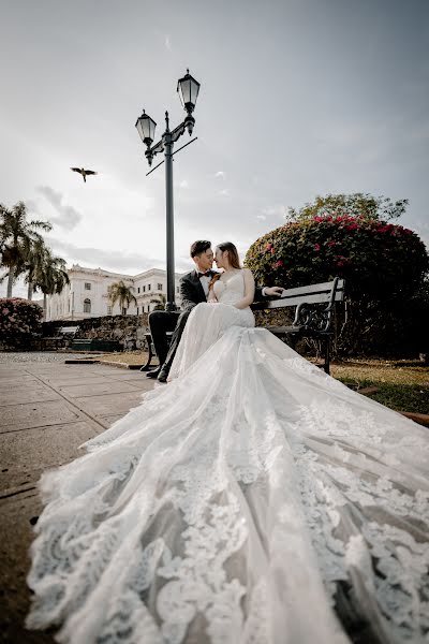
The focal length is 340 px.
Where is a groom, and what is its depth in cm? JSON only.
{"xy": [188, 304], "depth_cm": 316.6}
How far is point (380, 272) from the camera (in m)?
4.61
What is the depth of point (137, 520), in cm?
117.8
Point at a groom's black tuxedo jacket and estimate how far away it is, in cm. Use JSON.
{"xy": [197, 290], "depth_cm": 324.9}
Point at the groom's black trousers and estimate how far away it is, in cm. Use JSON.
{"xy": [163, 328], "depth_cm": 349.0}
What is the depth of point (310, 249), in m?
4.69
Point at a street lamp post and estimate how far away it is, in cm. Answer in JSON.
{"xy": [167, 149], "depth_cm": 393.5}
